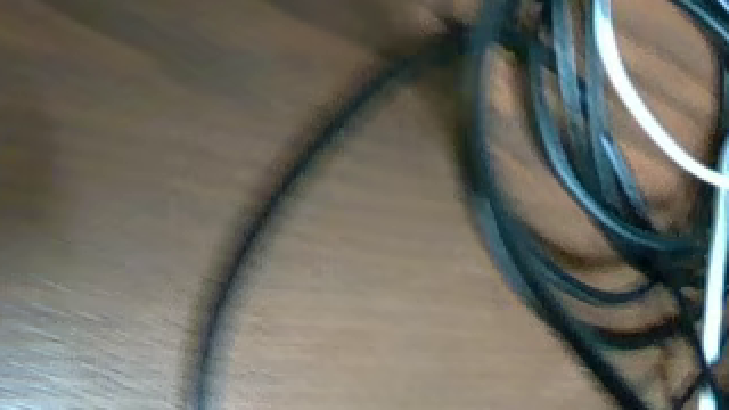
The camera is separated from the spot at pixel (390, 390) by 17.7cm.
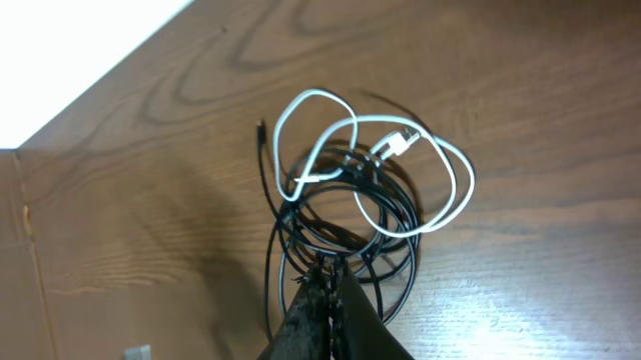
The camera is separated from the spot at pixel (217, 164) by 41.1cm.
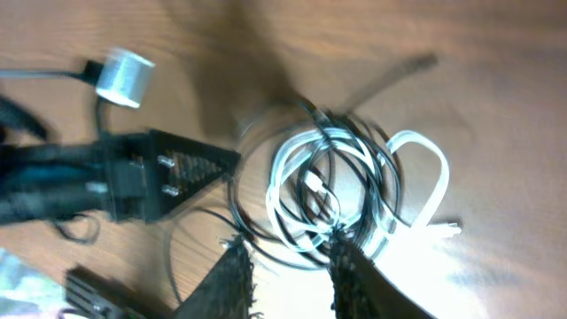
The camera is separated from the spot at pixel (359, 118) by 28.6cm.
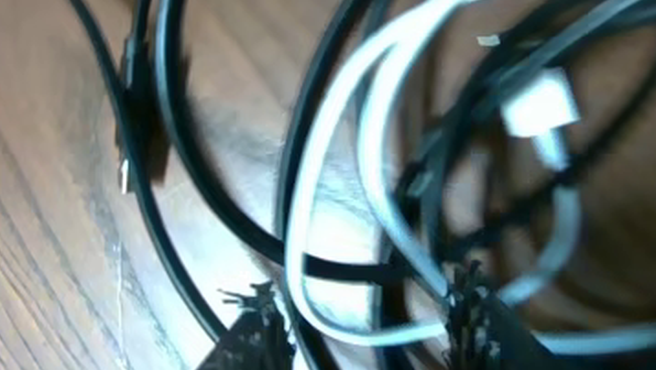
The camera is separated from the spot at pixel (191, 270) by 17.9cm.
